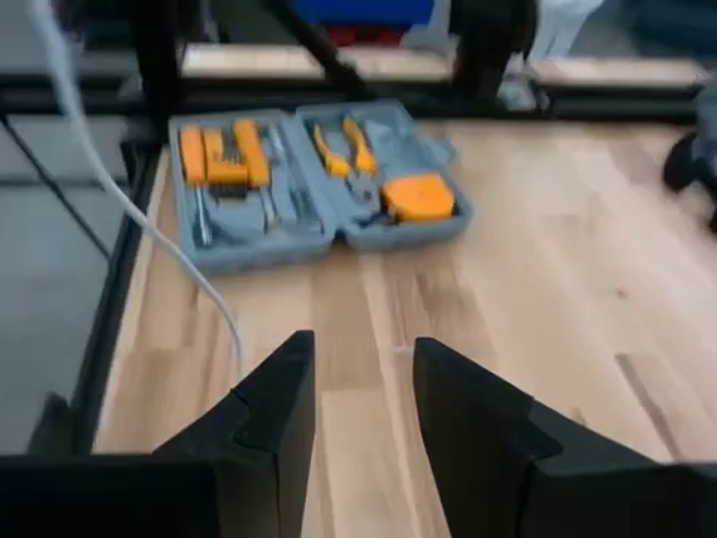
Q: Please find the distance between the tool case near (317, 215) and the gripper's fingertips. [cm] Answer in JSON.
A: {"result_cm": 30.4}
